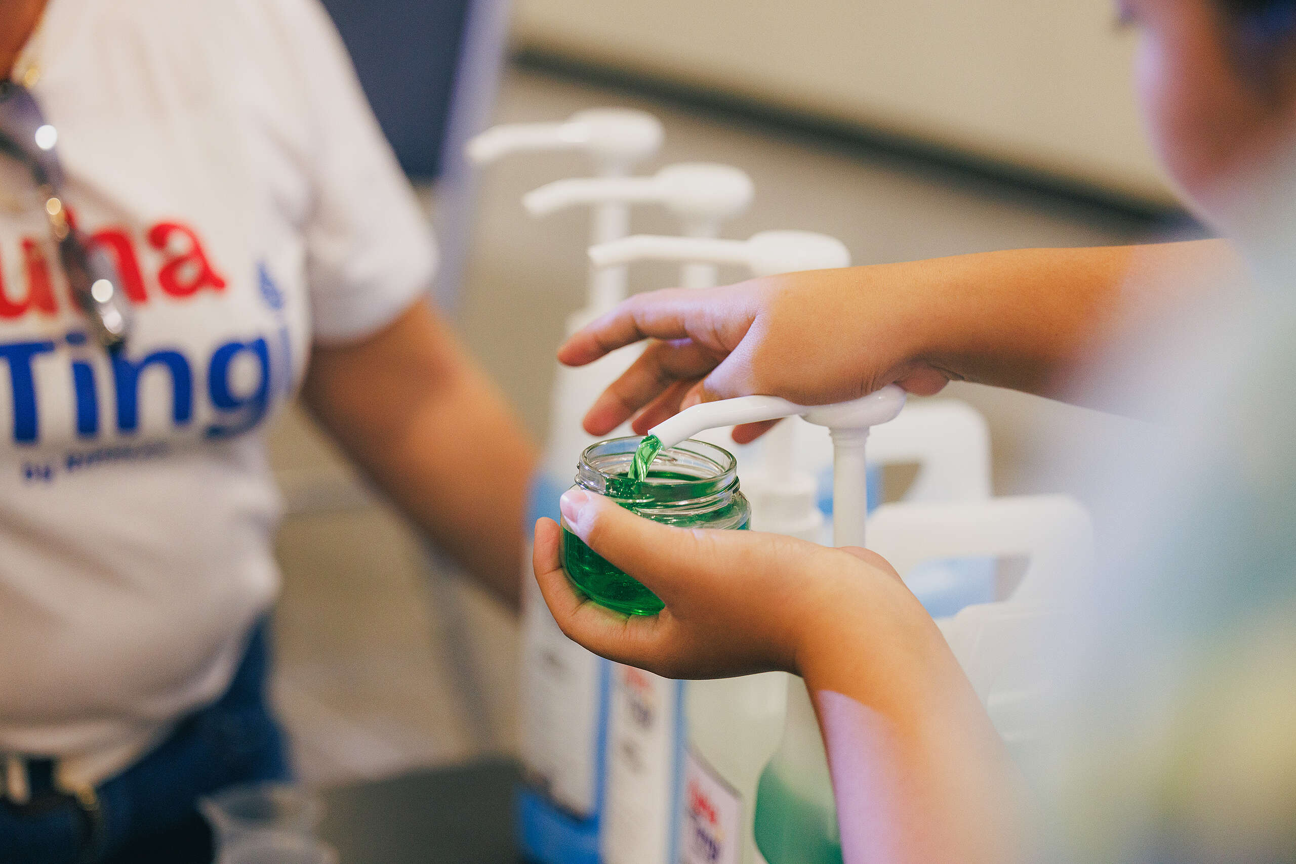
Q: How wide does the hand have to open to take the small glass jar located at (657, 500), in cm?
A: Best guess: 6.4cm.
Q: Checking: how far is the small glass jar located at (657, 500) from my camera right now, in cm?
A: Close to 56.0cm.
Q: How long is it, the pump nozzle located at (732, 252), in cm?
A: Looks like 9.6cm.
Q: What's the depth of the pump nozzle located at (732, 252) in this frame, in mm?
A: The camera is 653mm from the pump nozzle located at (732, 252).
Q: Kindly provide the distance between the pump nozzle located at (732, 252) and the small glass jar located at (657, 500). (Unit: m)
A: My estimate is 0.133m.
